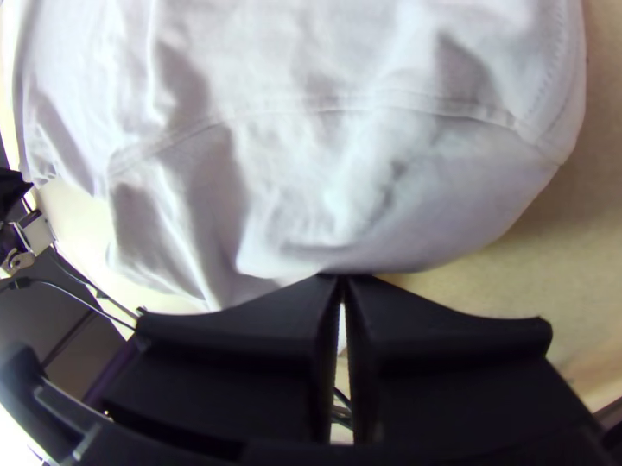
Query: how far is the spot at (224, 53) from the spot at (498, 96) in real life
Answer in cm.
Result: About 8.8 centimeters
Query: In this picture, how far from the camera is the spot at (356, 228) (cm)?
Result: About 9.4 centimeters
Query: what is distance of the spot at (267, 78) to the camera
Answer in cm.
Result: About 8.6 centimeters
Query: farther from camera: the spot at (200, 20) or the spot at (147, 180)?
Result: The spot at (147, 180)
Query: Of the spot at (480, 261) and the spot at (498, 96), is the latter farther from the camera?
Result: No
